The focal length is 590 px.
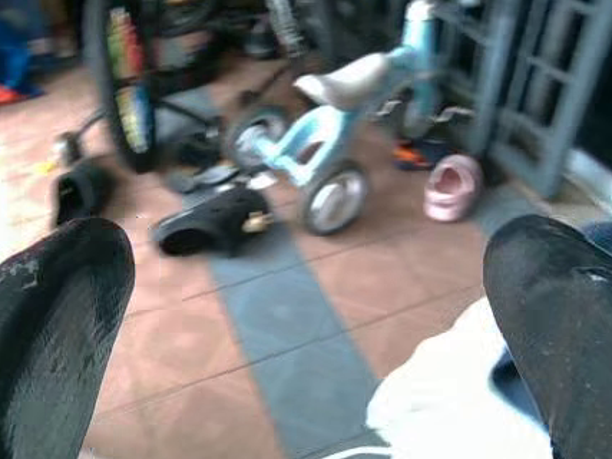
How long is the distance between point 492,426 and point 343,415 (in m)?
0.671

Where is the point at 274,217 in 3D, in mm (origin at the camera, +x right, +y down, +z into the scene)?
(-68, -27, 1275)

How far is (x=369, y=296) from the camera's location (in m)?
1.114

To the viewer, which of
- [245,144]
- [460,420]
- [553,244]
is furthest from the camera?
[245,144]

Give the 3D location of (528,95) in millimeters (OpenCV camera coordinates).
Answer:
(468, -283, 1244)

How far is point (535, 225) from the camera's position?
9.4 cm

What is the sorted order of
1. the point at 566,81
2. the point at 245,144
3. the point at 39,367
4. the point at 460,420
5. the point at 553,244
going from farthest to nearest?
the point at 245,144, the point at 566,81, the point at 460,420, the point at 553,244, the point at 39,367

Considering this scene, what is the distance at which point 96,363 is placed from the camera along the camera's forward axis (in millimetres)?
87

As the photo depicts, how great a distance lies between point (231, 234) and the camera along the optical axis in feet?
3.859

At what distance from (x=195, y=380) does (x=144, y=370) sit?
0.097 metres

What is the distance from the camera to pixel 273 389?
3.244 ft

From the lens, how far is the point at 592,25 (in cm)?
103.2

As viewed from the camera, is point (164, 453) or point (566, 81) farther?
point (566, 81)

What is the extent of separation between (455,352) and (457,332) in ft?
0.068

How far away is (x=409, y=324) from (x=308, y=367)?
0.656ft

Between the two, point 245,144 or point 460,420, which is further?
point 245,144

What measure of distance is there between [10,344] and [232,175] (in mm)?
1311

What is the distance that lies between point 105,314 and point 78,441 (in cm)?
1.8

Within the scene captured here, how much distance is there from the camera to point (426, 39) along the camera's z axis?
126.8 cm

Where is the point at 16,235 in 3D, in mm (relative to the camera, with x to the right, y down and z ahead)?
(-646, 14, 1276)

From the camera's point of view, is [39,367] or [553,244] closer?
[39,367]

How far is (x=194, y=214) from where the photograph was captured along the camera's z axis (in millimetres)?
1168

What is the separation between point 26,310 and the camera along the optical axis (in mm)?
66
